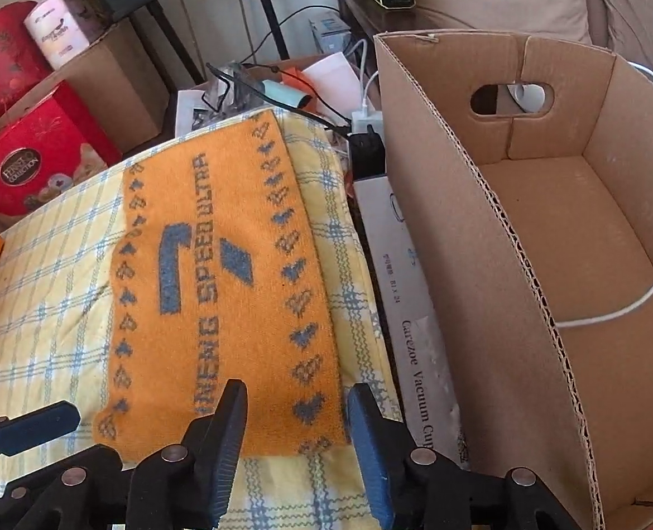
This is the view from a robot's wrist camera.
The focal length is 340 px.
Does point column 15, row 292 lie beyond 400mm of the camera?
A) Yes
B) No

B

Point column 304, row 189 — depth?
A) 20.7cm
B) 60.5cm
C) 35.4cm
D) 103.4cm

A

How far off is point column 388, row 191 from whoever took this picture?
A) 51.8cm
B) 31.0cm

B

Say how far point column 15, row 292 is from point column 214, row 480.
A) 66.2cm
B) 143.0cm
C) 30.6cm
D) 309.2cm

C

